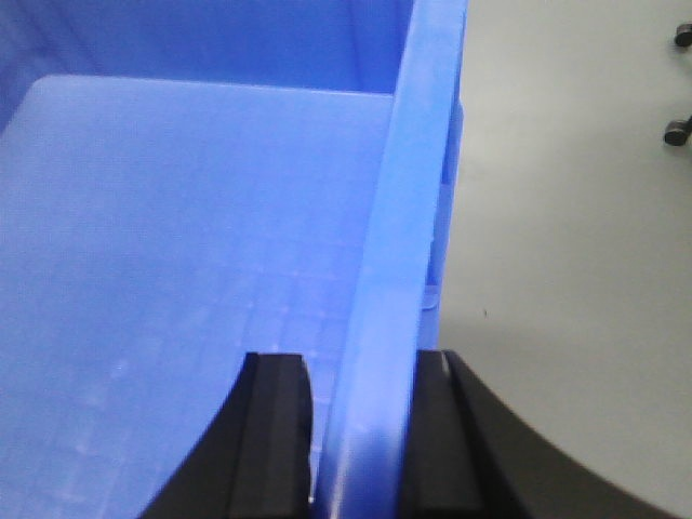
The depth of the surface at column 255, row 226 exceeds that of the surface at column 412, row 194 by 184 mm.
The camera depth at the surface at column 319, row 310 is 296 mm.
Between the surface at column 240, row 51 and the surface at column 285, row 303, the one more in the foreground is the surface at column 285, row 303.
Between the surface at column 387, row 353 and the surface at column 63, row 116, the nearer to the camera turns out to be the surface at column 387, row 353.
The real-world distance between the surface at column 255, row 226 and the surface at column 240, row 51 is approximately 120 mm.
